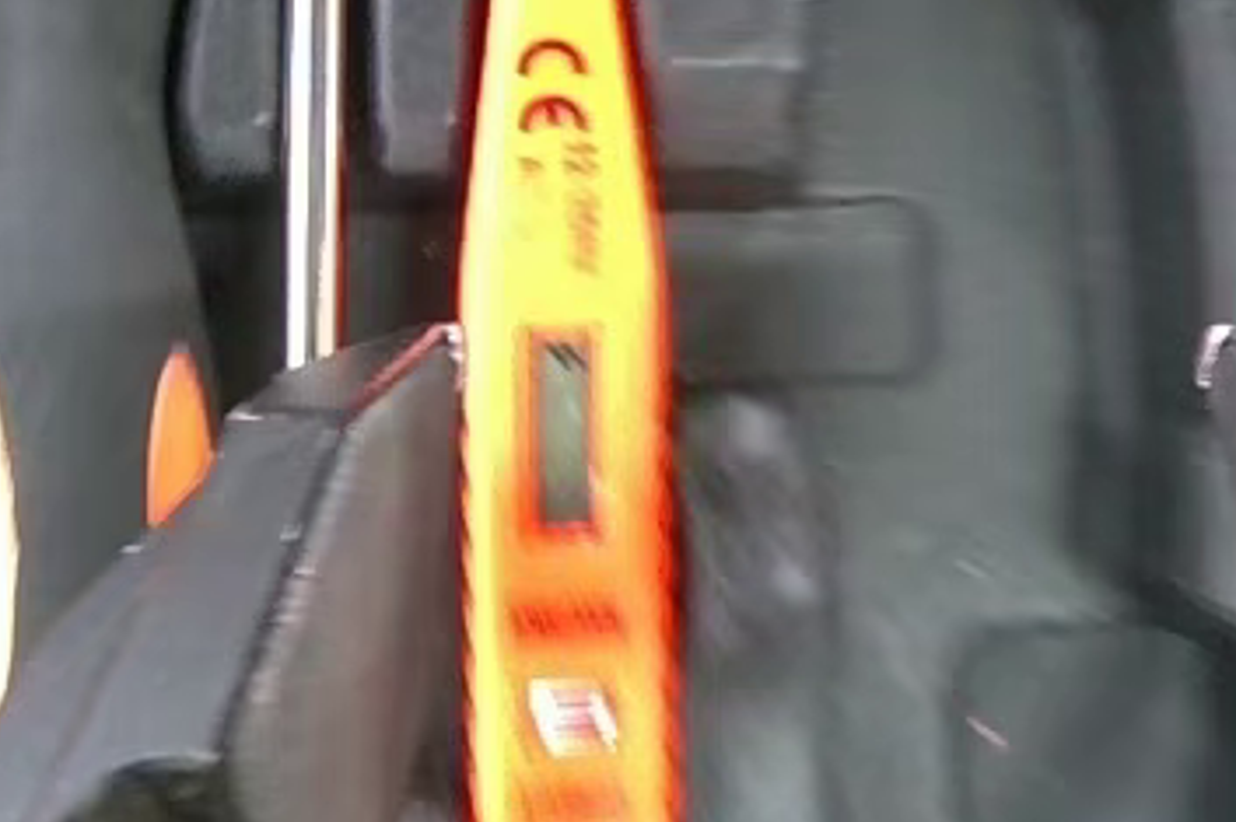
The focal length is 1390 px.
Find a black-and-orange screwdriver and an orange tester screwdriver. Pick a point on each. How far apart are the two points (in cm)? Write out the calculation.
Black-and-orange screwdriver: at (54, 428), depth ~ 10.5 cm
Orange tester screwdriver: at (568, 498), depth ~ 11.4 cm
Gap across the image ~ 3.9 cm
Depth gap = 11.4 - 10.5 = 0.9 cm
Total distance = sqrt(gap across the image**2 + depth gap**2) = sqrt(3.9**2 + 0.9**2) = 4.0 cm
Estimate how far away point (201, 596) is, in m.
0.091
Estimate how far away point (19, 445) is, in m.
0.104
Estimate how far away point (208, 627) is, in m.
0.085
